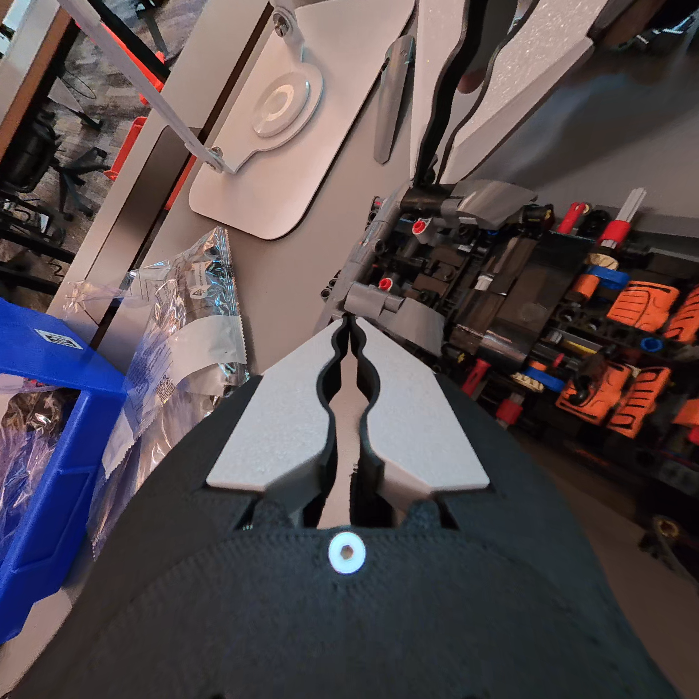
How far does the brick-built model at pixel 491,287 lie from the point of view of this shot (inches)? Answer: Depth: 4.6 inches.
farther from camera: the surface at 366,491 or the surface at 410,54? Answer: The surface at 410,54, by depth.
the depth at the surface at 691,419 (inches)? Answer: About 3.3 inches.
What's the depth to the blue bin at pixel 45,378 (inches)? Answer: 7.7 inches, roughly.
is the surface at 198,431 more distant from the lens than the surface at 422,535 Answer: yep
